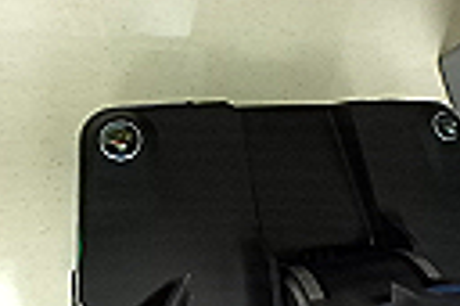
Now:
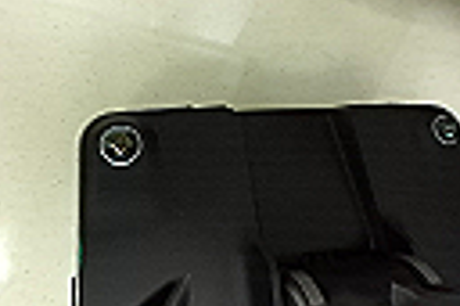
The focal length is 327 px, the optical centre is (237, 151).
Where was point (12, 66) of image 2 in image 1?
out of view
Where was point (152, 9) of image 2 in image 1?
[95, 24]
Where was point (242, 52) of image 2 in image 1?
[199, 48]
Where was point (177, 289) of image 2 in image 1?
on the gripper
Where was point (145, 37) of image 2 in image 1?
[96, 56]
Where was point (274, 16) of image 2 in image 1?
[224, 3]
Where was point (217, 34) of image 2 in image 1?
[169, 35]
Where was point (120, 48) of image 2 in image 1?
[72, 74]
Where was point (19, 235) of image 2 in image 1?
[18, 293]
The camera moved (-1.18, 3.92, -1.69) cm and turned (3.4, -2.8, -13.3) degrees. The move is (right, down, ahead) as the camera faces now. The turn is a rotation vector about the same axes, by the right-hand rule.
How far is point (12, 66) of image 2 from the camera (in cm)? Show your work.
Same point in image 1: out of view, so can't triangulate
Depth ≈ 71.1 cm
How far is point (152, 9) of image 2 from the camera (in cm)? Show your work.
Same point in image 1: (95, 24)
Lens distortion: small
Without the rotation = (95, 24) rotated by (-3.4, 2.8, 13.3) degrees = (146, 22)
Parallax in y = 22 - 9 = 13 px
Pixels from centre = 22 - 151 = -129 px
Depth = (focal length * move down - pixels from centre * move ahead) / parallax = (327 * 3.92 - (-129) * (-1.69)) / 13 = (1281.84 - 218.01) / 13 = 1063.83 / 13 = 81.8 cm
